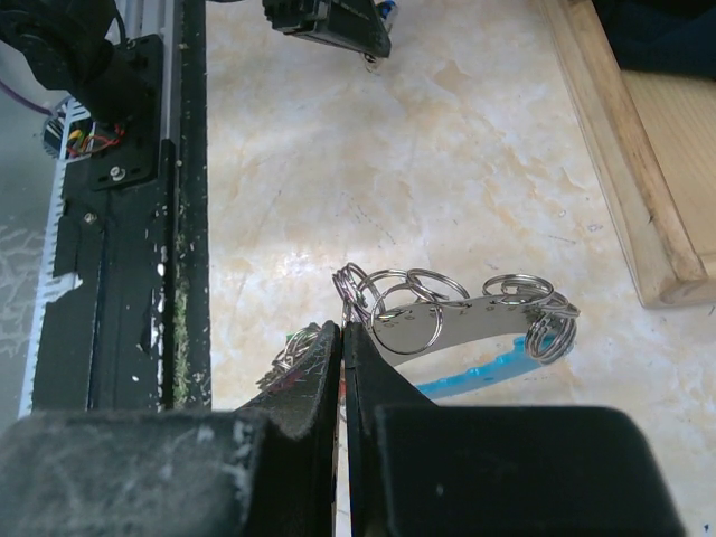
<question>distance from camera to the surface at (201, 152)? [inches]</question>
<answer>17.2 inches.</answer>
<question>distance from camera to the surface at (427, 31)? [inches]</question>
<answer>16.8 inches.</answer>
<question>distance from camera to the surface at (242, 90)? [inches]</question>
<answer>17.6 inches.</answer>
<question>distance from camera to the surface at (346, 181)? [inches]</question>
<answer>15.0 inches.</answer>
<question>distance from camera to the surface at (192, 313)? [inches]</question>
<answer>14.9 inches.</answer>
